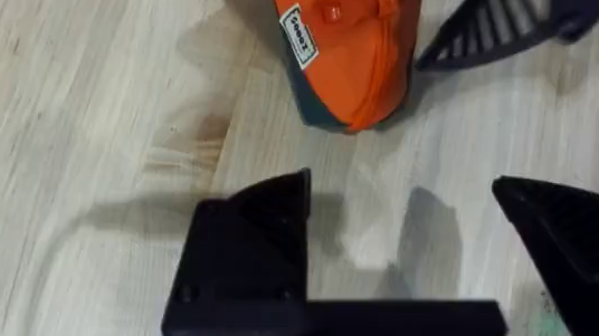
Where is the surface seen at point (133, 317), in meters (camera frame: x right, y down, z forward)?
(-0.102, 0.092, 0.256)

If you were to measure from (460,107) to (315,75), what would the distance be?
0.428 feet

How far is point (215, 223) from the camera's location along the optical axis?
158 millimetres

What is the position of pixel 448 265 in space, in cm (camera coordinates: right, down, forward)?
(10.8, 7.0, 29.3)

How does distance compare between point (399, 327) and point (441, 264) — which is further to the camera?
point (441, 264)

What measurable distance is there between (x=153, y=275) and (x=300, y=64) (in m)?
0.165

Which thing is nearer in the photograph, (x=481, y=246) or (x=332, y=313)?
(x=332, y=313)

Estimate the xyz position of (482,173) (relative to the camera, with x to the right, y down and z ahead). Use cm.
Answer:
(14.1, 0.4, 31.0)

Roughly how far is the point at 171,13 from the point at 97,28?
0.051 m

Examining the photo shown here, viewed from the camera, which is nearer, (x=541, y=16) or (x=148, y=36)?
(x=541, y=16)

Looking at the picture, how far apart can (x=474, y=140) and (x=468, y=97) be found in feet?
0.114

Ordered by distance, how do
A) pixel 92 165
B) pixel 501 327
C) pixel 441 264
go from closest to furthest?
pixel 501 327 < pixel 92 165 < pixel 441 264

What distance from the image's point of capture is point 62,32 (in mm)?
281

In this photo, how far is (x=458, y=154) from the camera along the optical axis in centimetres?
30.9

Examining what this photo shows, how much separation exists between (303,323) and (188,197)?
182 millimetres

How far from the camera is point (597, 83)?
13.39 inches

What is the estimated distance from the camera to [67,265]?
256 mm

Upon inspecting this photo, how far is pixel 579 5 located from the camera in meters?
0.129

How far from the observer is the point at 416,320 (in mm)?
103

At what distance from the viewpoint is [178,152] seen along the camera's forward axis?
0.278m

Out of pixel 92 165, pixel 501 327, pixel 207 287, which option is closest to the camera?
pixel 501 327

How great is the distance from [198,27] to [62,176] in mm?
137

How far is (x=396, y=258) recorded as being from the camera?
288 millimetres
